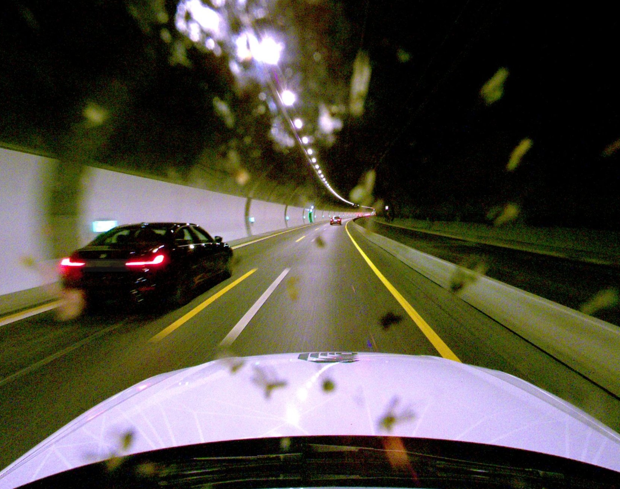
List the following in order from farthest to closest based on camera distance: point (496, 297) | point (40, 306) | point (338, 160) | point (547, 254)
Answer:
point (338, 160)
point (547, 254)
point (496, 297)
point (40, 306)

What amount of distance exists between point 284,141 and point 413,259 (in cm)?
1727

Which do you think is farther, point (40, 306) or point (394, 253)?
point (394, 253)

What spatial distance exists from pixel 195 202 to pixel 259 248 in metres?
4.07

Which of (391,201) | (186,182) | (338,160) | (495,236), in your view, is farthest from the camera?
(391,201)

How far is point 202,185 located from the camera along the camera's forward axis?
61.6 ft

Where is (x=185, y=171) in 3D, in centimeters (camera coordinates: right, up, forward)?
(-549, 323, 1626)

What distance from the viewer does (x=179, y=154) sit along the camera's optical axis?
14.8 m

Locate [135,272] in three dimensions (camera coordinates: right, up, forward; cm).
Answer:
(-220, -34, 474)

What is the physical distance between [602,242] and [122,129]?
16413 mm

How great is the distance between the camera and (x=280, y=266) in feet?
37.8

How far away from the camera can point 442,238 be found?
2349cm

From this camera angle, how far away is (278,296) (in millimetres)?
7011

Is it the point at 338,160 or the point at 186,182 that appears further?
the point at 338,160

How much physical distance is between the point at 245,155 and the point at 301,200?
38253mm

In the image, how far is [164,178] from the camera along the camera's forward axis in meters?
14.8

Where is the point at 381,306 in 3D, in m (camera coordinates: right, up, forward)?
(1.22, -1.01, 6.20)

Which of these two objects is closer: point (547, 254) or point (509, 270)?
point (509, 270)

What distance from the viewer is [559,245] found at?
15.1 m

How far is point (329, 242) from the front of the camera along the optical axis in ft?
71.2

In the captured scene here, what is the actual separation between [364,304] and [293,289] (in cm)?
186

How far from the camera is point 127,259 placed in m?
4.93

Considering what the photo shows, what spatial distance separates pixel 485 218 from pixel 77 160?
72.6 ft
